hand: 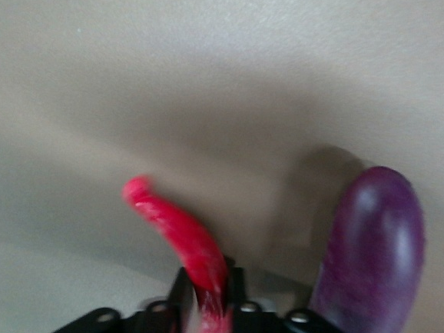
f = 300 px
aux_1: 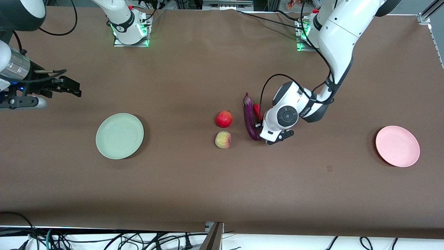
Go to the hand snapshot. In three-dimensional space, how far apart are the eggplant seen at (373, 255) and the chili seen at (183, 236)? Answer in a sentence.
That's roughly 8.1 centimeters.
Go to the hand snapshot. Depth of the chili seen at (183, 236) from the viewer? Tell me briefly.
Somewhere near 14.0 centimeters.
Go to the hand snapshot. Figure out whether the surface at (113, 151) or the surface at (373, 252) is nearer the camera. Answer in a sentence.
The surface at (373, 252) is the nearer one.
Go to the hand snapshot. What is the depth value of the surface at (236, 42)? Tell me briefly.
Around 11.8 centimeters.
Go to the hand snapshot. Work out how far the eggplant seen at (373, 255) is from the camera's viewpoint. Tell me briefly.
Maybe 11.3 centimeters.
